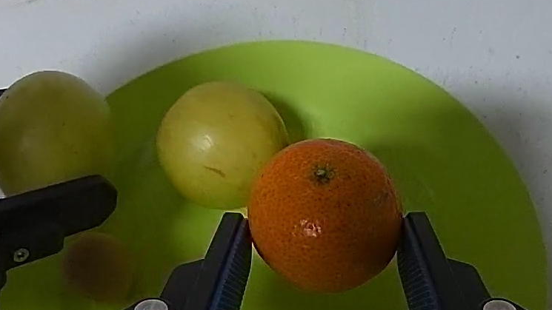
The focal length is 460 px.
the orange at x=323, y=208 physical width - 4 centimeters.
real distance the green tomato at x=47, y=131 to the orange at x=323, y=208 - 8 centimeters.
the orange at x=323, y=208 depth - 10 centimeters.
sensor-to-green tomato at x=47, y=131 distance - 12 centimeters.
